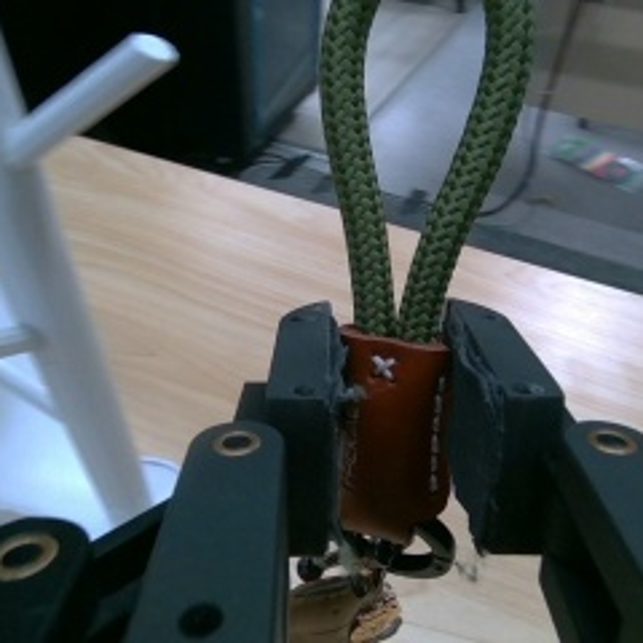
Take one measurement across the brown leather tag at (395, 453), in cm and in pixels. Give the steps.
Physical span ≈ 3.4 cm
Edge pixels: (395, 341), (395, 542)
Span in the image = 542 − 341 = 201 px
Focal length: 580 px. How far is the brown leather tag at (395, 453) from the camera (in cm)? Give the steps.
Depth = focal length × physical span ÷ span in the image = 580 × 3.4 ÷ 201 = 9.8 cm
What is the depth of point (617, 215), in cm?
166.5
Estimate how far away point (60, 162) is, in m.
0.488
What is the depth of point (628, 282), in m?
1.454
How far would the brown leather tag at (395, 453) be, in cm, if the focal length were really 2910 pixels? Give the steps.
Depth = focal length × physical span ÷ span in the image = 2910 × 3.4 ÷ 201 = 49.2 cm
